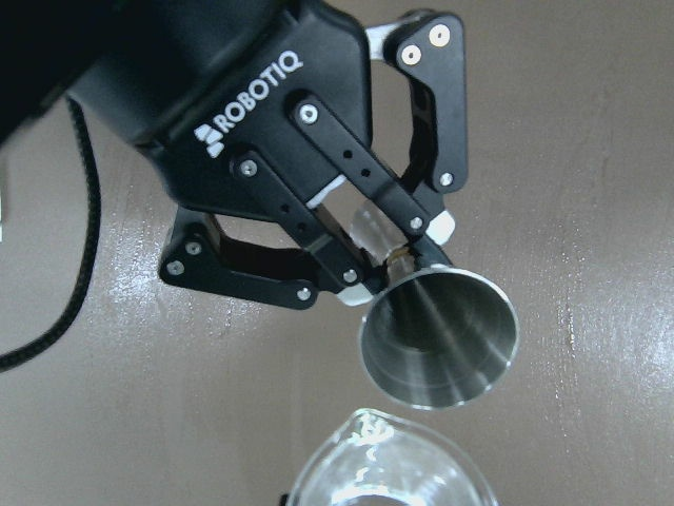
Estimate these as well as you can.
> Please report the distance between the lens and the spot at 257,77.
That's 14.5 centimeters.
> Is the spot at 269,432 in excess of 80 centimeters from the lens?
No.
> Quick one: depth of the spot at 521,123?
Somewhere near 32.3 centimeters.
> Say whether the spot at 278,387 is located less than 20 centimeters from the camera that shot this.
No.
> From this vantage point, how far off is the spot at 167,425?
Around 40.3 centimeters.
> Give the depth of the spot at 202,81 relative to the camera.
I'd say 12.7 centimeters.
